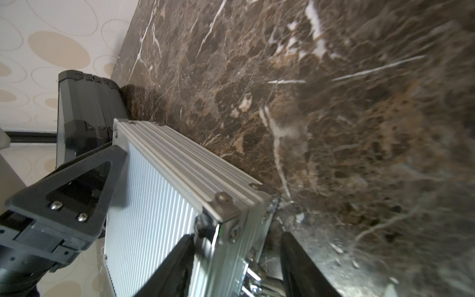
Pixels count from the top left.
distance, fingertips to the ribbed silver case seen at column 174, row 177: 6 centimetres
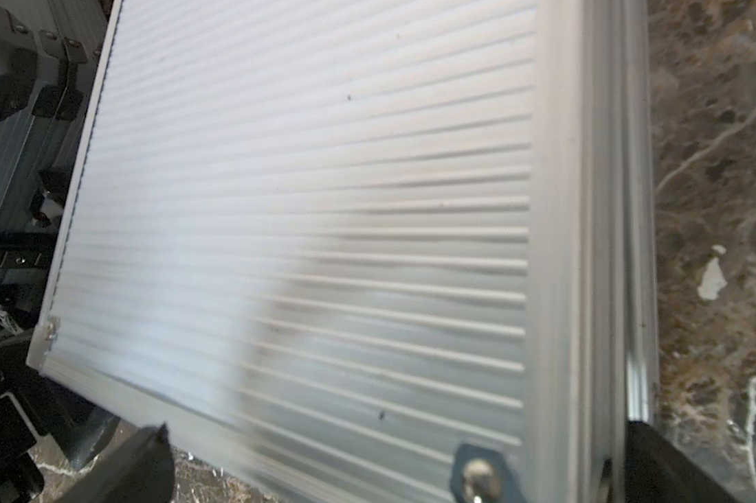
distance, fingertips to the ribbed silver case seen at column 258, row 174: 8 centimetres
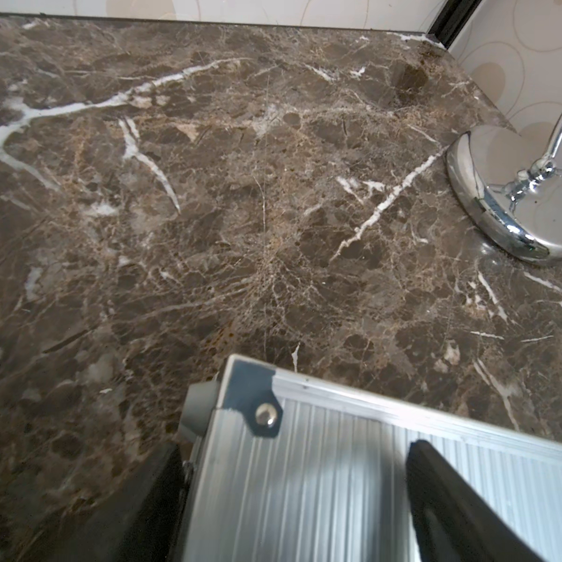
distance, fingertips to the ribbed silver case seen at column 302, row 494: 1 centimetre
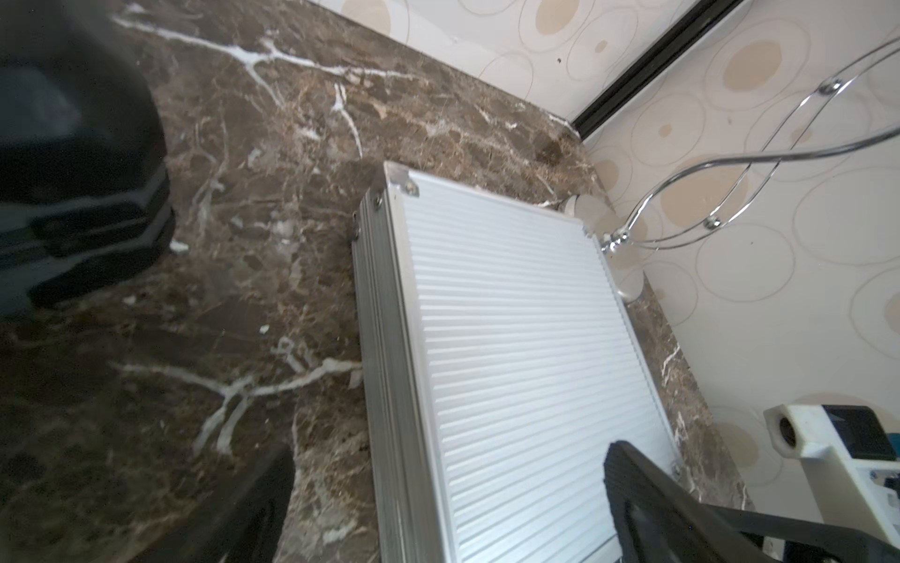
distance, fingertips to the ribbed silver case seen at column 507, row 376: 8 centimetres
